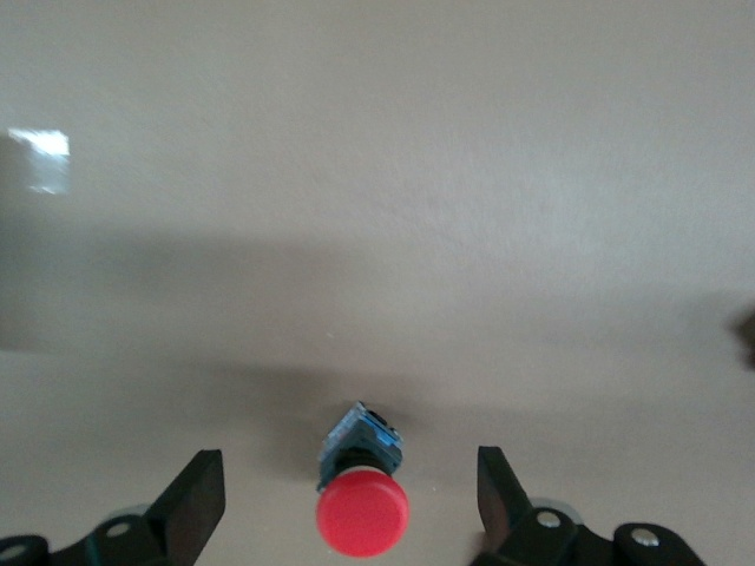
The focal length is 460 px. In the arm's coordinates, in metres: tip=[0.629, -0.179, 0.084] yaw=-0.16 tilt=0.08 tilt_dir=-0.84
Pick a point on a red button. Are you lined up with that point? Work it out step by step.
Red button: at (362, 511)
Where the gripper would land: (352, 376)
Offset right in the picture ≈ 0.002 m
Offset up in the picture ≈ -0.040 m
Picture right, in the arm's axes = (cos(yaw), sin(yaw)) = (cos(-0.16), sin(-0.16)) = (0.987, -0.159)
Picture up, in the arm's axes = (-sin(yaw), cos(yaw)) = (0.159, 0.987)
Move = offset right * picture right + offset up * picture up = 0.002 * (0.987, -0.159) + (-0.040) * (0.159, 0.987) = (-0.004, -0.040) m
Goal = tip + move = (0.629, -0.179) + (-0.004, -0.040) = (0.625, -0.219) m
Length of the move = sqrt((-0.004)^2 + (-0.040)^2) = 0.040 m
Lined up (within 0.02 m)? 0.040 >= 0.02, so no
